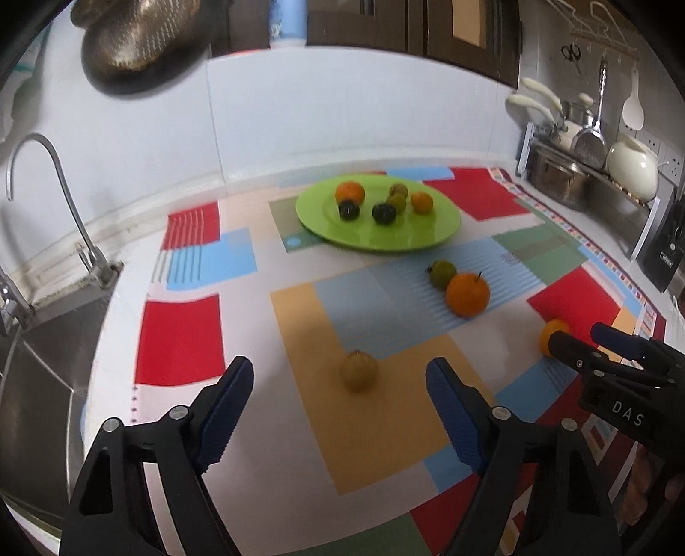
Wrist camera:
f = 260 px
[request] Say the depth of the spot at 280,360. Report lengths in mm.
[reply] 191 millimeters, roughly.
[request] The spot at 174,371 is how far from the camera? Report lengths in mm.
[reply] Estimated at 175 millimeters.
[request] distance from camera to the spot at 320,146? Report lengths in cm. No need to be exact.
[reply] Depth: 39 centimeters.
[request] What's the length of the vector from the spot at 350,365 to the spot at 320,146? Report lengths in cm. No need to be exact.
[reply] That's roughly 37 centimeters.
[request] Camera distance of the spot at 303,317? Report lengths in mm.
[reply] Depth: 222 millimeters.
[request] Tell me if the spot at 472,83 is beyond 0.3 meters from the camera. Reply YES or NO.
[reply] YES
